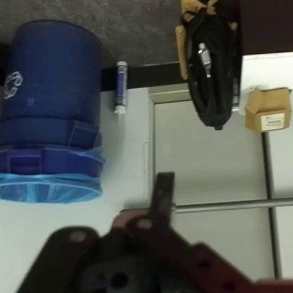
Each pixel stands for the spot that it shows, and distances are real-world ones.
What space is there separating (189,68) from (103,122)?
1.03m

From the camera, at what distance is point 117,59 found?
2788 millimetres

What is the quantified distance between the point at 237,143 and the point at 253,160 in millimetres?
153

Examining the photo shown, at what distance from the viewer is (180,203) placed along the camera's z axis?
2543 millimetres

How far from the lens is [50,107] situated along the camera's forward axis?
218.9cm

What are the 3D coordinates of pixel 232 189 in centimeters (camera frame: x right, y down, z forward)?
(53.8, 26.7, 246.9)

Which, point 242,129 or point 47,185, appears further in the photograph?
point 242,129

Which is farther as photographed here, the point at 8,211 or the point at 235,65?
the point at 8,211

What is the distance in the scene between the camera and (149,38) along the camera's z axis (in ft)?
8.21

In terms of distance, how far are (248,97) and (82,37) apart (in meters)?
1.07

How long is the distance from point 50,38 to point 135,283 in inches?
92.59

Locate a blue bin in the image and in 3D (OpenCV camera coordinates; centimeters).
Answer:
(51,107), at (-49.9, -20.7, 219.2)

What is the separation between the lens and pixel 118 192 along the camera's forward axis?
258.5 centimetres

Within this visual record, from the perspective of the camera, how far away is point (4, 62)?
101.88 inches

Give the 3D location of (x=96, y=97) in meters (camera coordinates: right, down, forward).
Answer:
(-0.292, -0.295, 2.436)

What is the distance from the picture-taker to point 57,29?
92.16 inches

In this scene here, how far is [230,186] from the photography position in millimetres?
2478

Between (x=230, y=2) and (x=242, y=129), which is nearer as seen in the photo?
(x=230, y=2)
